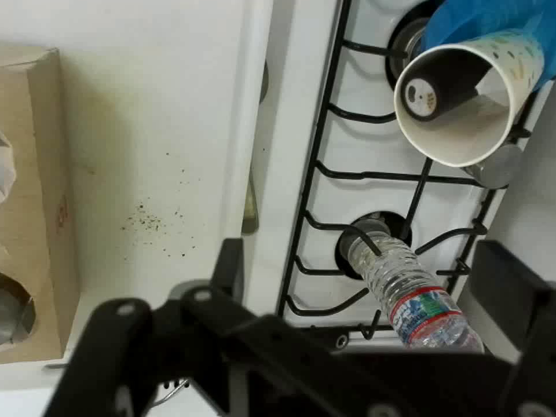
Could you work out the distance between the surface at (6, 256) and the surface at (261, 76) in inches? about 8.6 inches
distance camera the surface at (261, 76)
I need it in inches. about 13.1 inches
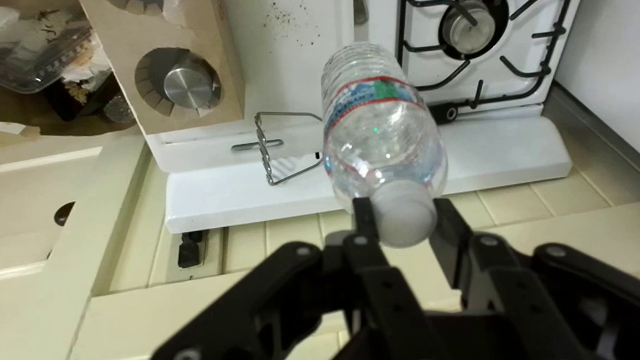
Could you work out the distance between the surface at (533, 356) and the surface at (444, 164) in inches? about 5.0 inches
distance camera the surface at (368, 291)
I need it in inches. about 3.7 inches
